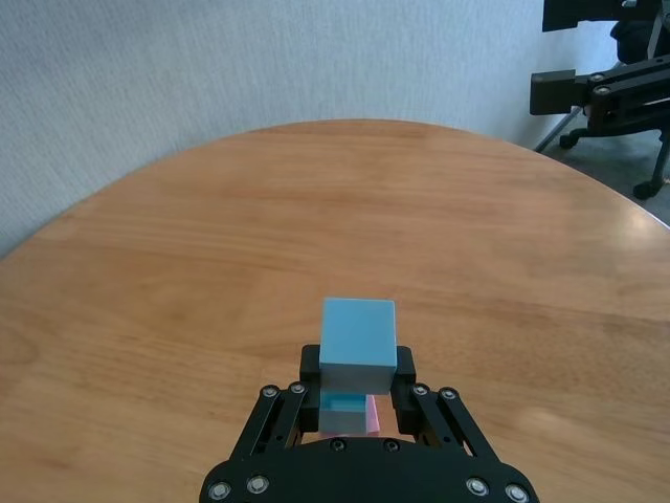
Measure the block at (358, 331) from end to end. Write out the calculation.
Real size ≈ 3.9 cm
Endpoints: (356, 393), (360, 299)
Size in pixels = √((360 - 356)² + (393 - 299)²) = 94 px
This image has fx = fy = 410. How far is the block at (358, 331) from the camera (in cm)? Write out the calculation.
Depth = focal length × real size / size in pixels = 410 × 3.9 / 94 = 17.0 cm
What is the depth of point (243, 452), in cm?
11.8
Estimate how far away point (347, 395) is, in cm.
18.7
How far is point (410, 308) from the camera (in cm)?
28.8
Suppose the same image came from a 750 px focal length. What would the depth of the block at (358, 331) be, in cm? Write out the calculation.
Depth = focal length × real size / size in pixels = 750 × 3.9 / 94 = 31.1 cm
